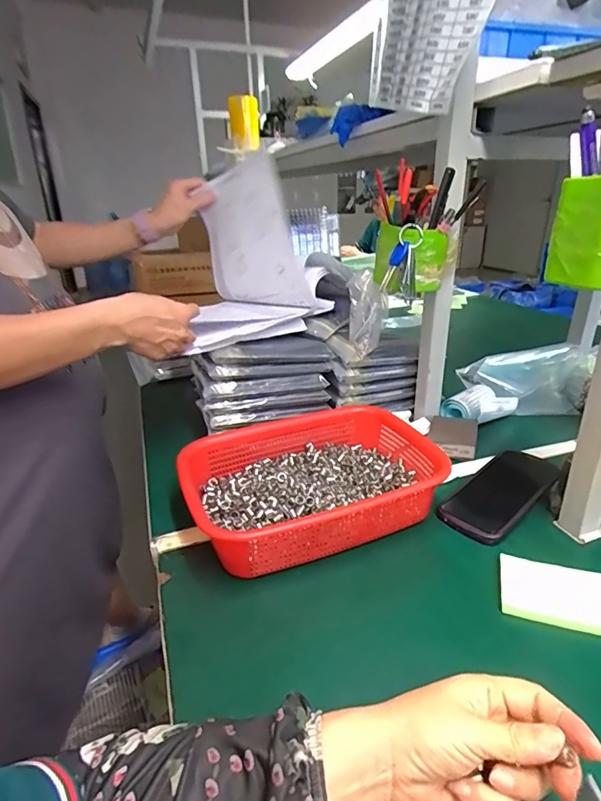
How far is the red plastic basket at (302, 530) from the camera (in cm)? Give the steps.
Endpoints: (194, 522), (449, 458)
Actual size ~ 30.9 cm
Size in the image = sqrt((449 - 194)**2 + (522 - 458)**2) = 263 px
Focal length ~ 460 px
Distance = focal length * actual size / size in the image = 460 * 30.9 / 263 = 54.0 cm
